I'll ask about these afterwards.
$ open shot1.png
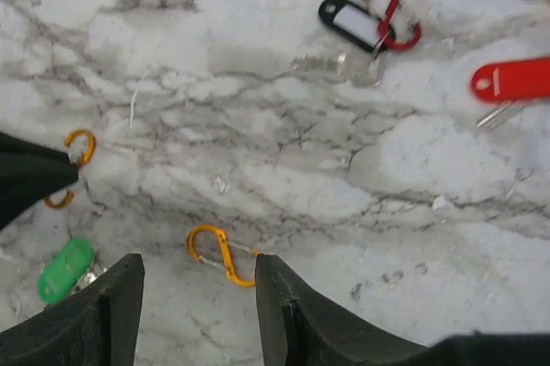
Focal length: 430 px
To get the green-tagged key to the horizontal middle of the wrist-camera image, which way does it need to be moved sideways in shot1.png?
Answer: Right
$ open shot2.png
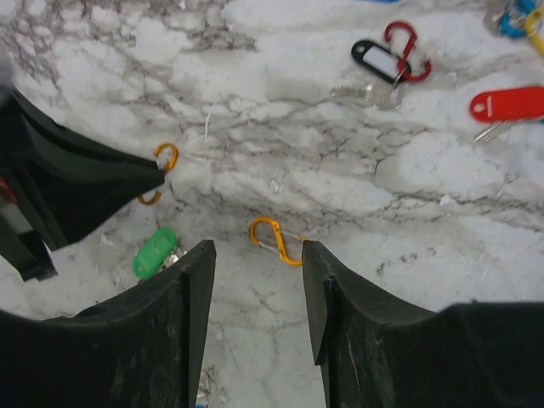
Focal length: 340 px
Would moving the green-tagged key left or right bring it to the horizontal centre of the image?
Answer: Right
